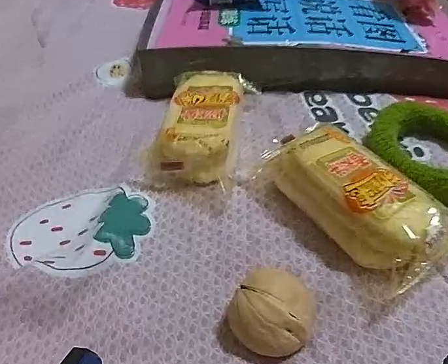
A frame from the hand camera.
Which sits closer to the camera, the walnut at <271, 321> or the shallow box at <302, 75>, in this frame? walnut
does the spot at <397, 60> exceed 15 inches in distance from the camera no
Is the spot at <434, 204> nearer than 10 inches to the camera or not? yes
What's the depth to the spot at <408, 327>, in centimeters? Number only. 14.0
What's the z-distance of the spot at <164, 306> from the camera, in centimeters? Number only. 15.7
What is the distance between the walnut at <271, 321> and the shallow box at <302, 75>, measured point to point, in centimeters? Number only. 18.1
